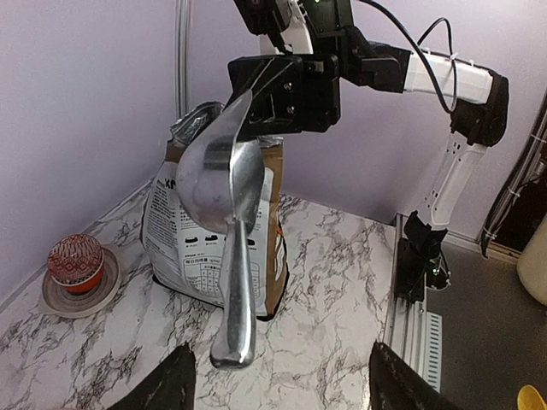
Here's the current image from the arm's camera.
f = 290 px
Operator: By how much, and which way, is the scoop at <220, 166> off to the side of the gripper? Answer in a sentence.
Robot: The side-to-side move that centers the gripper on the scoop at <220, 166> is 2.7 centimetres to the left.
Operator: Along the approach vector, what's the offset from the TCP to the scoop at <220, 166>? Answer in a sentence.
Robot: To be level with the scoop at <220, 166>, the gripper must still advance 5.8 centimetres.
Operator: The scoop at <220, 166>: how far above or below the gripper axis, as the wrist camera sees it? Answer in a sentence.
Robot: In the gripper's frame, the scoop at <220, 166> sits relative to its pointing line, up or down, at 5.3 centimetres up.
